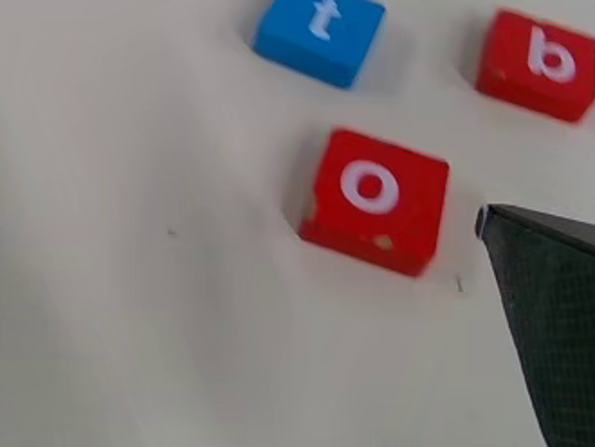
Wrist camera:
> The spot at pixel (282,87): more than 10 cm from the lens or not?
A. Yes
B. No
A. Yes
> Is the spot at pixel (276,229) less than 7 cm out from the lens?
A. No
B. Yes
A. No
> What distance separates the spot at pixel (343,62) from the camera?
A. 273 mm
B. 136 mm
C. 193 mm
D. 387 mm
C. 193 mm
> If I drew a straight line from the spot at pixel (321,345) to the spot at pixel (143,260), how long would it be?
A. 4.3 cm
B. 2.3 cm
A. 4.3 cm
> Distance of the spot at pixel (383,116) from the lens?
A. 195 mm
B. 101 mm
A. 195 mm
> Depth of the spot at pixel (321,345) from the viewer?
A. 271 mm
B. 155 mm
B. 155 mm
